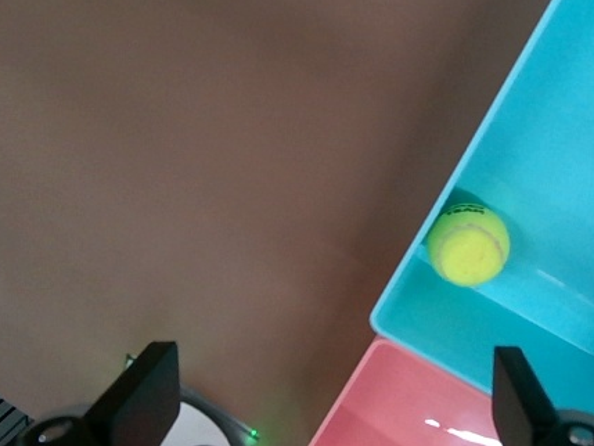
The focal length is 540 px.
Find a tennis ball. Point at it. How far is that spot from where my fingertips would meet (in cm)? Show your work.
Where the fingertips would meet: pixel (340, 358), depth ≈ 16.4 cm
Tennis ball: pixel (470, 243), depth ≈ 41.4 cm
Forward = object depth - fingertip depth = 41.4 - 16.4 = 25.0 cm
Right of the fingertips ≈ 8.3 cm
Down from the fingertips ≈ 0.2 cm
Straight-line distance = √(forward² + right² + down²) = √(25.0² + 8.3² + 0.2²) = 26.3 cm
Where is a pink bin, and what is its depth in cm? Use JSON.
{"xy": [407, 430], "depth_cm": 58.6}
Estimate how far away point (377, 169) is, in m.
0.476
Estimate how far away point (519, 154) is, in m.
0.433
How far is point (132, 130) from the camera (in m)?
0.538
